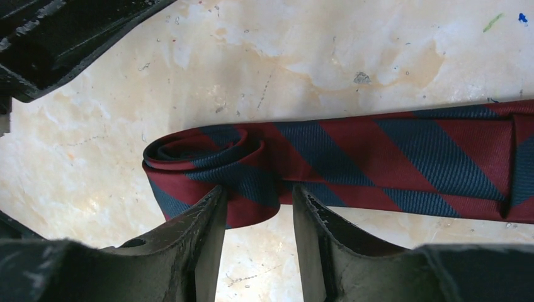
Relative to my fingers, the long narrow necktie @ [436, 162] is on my right.
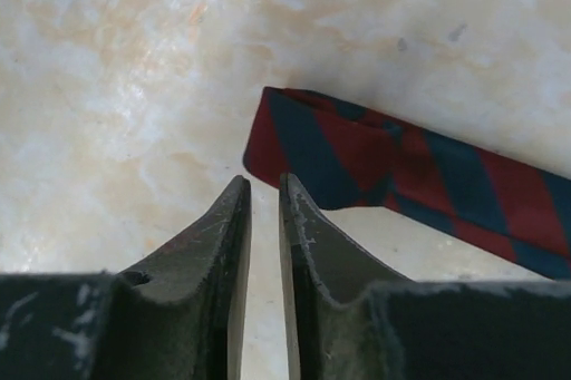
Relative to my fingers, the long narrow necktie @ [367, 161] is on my right.
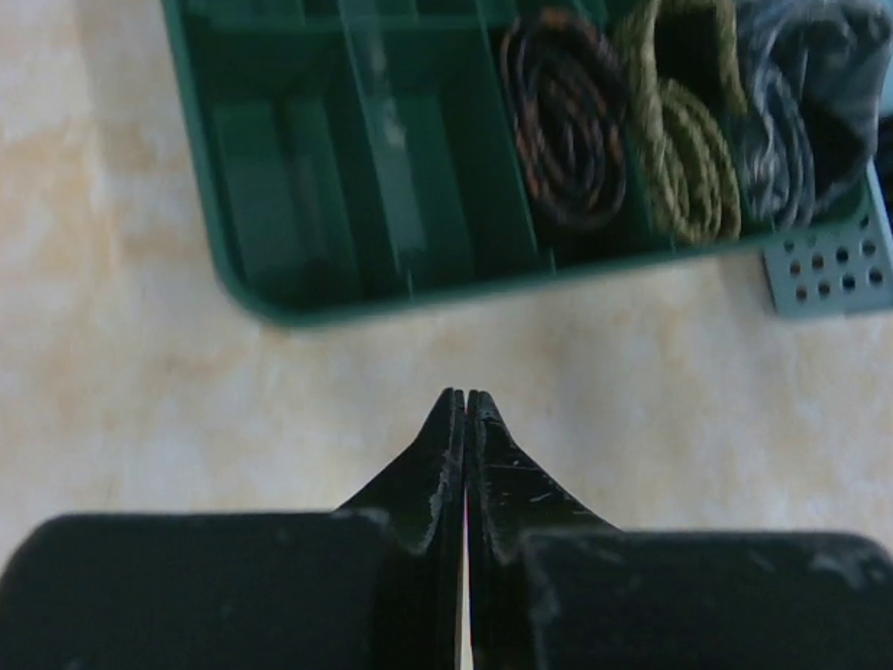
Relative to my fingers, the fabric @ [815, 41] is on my right.
